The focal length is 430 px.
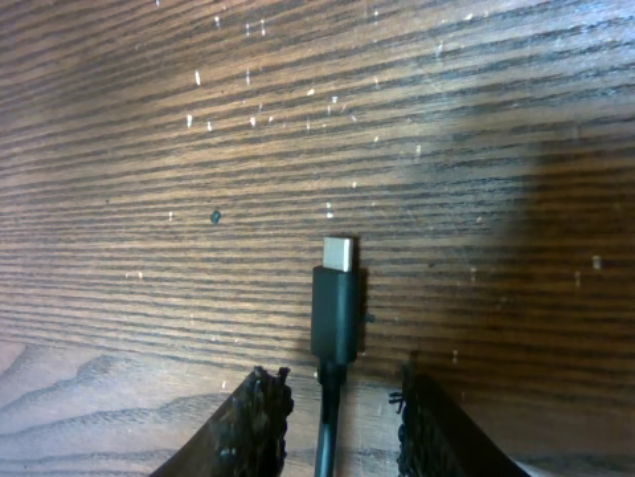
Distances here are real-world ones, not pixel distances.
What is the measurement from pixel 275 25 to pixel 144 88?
0.044m

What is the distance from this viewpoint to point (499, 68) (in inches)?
2.97

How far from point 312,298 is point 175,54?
2.80 inches

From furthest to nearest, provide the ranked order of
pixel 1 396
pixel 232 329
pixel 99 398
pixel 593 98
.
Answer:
1. pixel 1 396
2. pixel 99 398
3. pixel 232 329
4. pixel 593 98

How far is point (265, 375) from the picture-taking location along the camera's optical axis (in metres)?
0.087

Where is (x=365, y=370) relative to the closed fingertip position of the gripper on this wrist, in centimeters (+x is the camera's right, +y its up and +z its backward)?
(0.4, 0.3, -0.7)

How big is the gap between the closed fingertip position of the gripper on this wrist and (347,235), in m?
0.035

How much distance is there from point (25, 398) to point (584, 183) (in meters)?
0.215

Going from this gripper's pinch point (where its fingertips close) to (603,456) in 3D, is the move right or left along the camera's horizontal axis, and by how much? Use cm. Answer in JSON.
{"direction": "right", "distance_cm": 4.8}

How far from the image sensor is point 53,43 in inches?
5.25

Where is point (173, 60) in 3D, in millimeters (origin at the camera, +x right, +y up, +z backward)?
(-36, 45, -112)

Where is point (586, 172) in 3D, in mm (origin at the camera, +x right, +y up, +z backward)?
(47, 12, -72)

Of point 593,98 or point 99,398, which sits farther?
point 99,398

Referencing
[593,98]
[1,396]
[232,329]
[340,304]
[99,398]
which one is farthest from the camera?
[1,396]

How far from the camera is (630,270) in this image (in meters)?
0.071

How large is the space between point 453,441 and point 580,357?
0.110ft

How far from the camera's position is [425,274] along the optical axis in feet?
0.295

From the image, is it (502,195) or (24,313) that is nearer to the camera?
(502,195)

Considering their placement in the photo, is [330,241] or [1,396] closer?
[330,241]

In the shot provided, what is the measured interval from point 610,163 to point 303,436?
3.81 inches

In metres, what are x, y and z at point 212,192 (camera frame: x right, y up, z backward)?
(-0.027, 0.012, -0.114)

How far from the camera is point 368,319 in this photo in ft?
0.324

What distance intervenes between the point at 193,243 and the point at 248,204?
0.023 meters

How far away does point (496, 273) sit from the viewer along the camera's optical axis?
8.3 centimetres

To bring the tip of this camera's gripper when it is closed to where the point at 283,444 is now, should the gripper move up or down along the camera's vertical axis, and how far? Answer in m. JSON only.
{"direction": "down", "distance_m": 0.022}

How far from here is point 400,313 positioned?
0.310 ft

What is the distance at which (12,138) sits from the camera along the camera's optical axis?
0.153 m
